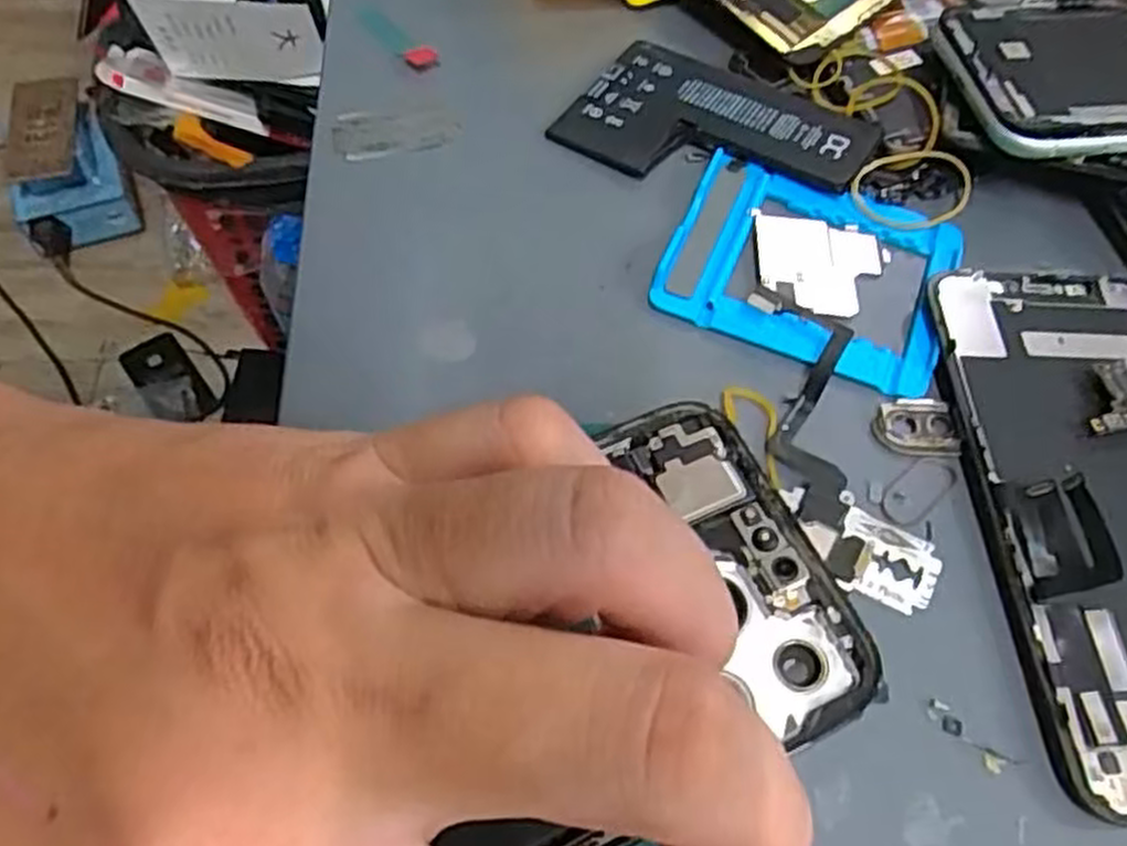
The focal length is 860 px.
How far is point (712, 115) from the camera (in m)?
0.283
